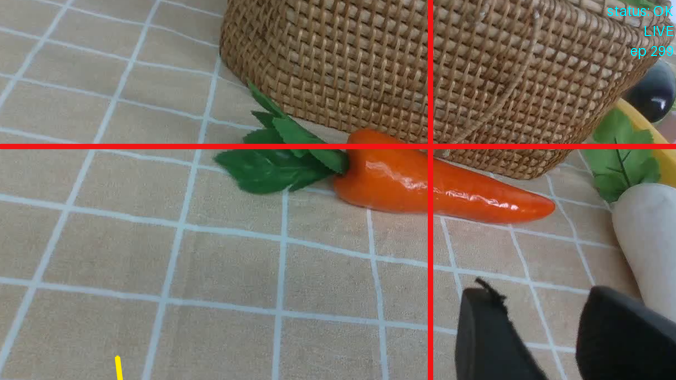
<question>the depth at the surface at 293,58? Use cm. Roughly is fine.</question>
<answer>28</answer>
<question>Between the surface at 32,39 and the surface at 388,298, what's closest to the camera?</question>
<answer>surface at 388,298</answer>
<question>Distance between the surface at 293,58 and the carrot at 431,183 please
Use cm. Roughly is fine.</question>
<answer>10</answer>
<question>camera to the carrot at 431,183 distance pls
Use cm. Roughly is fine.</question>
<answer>27</answer>
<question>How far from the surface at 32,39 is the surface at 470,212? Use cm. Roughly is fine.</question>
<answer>26</answer>
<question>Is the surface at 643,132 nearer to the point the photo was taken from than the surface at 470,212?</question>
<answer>No</answer>
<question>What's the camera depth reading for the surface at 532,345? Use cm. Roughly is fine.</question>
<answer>25</answer>
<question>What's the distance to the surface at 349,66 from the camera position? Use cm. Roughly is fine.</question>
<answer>29</answer>
